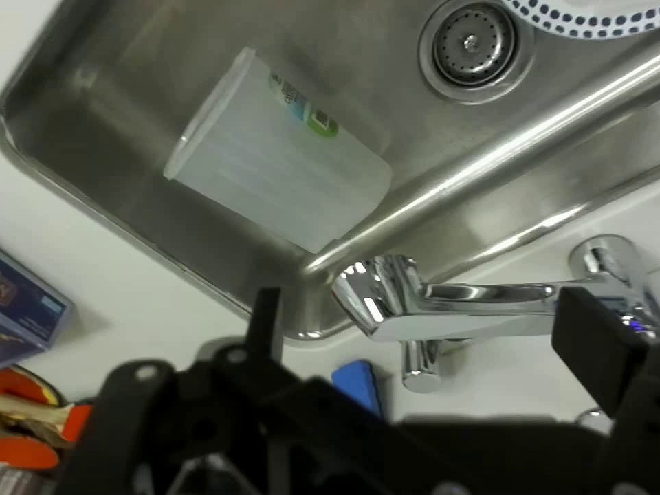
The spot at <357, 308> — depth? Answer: around 12.5 inches
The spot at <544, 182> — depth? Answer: around 21.2 inches
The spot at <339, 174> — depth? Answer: around 22.3 inches
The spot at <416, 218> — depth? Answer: around 25.1 inches
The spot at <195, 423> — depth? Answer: around 4.4 inches
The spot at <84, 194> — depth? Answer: around 20.9 inches
